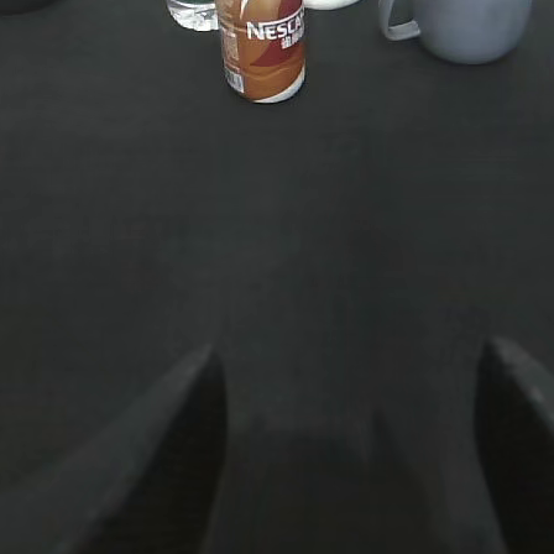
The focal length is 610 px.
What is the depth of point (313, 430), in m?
0.26
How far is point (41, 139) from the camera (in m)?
0.36
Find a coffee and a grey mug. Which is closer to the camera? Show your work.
Coffee: pixel (265, 43), depth ≈ 34.7 cm
Grey mug: pixel (465, 17), depth ≈ 39.0 cm
Comparison: 34.7 < 39.0
Answer: coffee
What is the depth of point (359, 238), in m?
0.32
